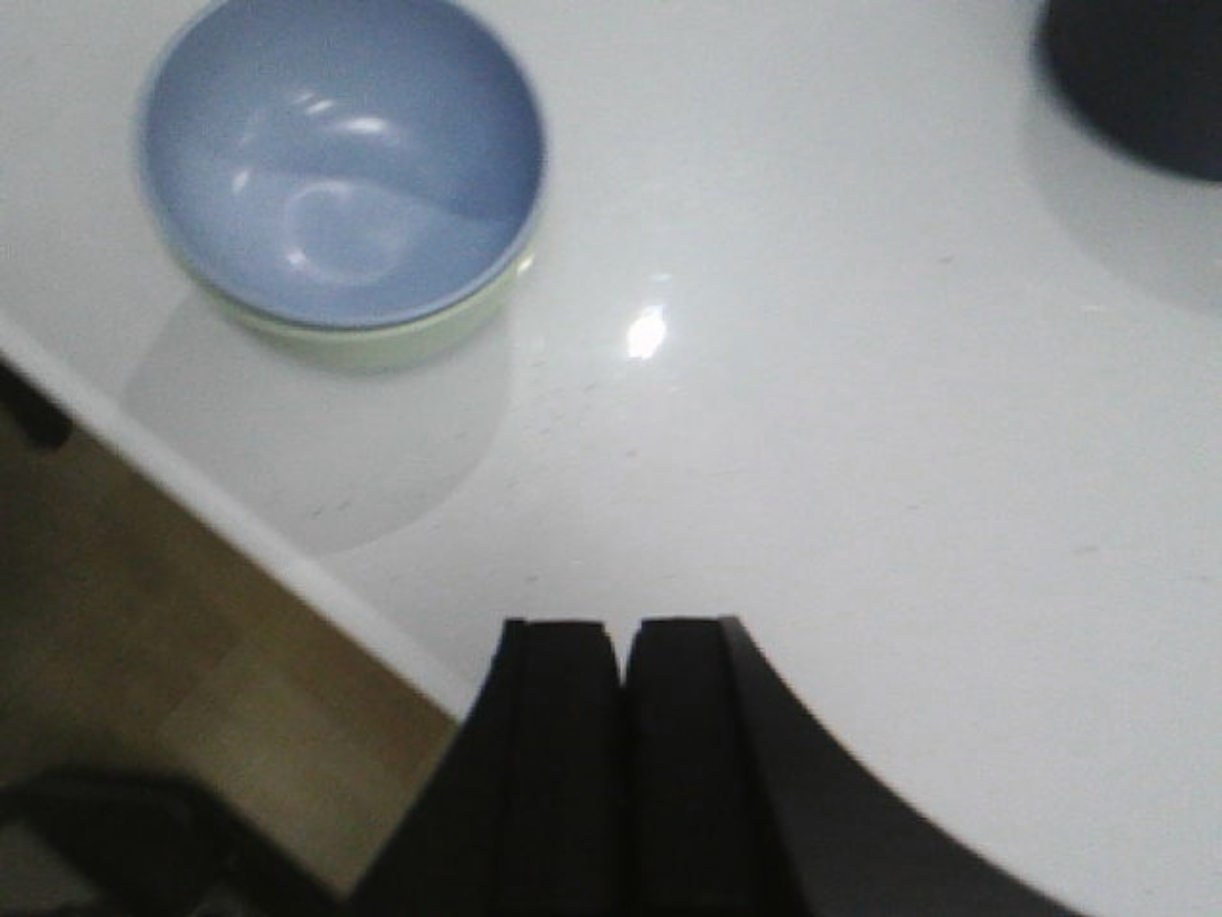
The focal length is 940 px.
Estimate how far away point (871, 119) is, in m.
0.452
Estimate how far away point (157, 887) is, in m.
0.839
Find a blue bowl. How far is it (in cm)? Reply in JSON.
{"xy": [340, 151], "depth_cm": 37.4}
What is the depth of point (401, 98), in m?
0.366
